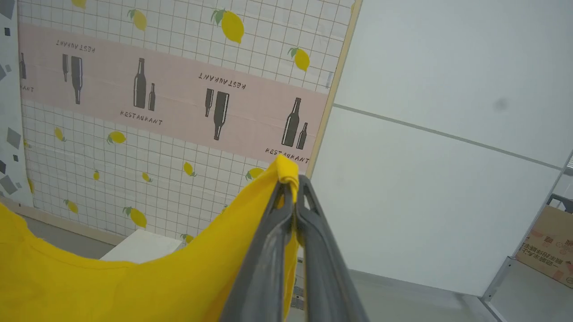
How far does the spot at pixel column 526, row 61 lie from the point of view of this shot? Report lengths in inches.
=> About 32.9 in from the camera.
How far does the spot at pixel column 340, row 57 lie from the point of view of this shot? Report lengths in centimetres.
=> Around 74.5 cm.
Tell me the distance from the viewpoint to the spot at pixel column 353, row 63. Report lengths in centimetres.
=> The camera is 87.9 cm from the spot at pixel column 353, row 63.
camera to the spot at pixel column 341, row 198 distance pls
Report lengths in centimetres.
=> It's about 104.6 cm away.
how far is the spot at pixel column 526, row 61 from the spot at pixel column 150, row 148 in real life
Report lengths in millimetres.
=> Around 1552 mm, point to point.
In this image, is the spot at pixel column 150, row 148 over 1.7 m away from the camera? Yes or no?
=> no
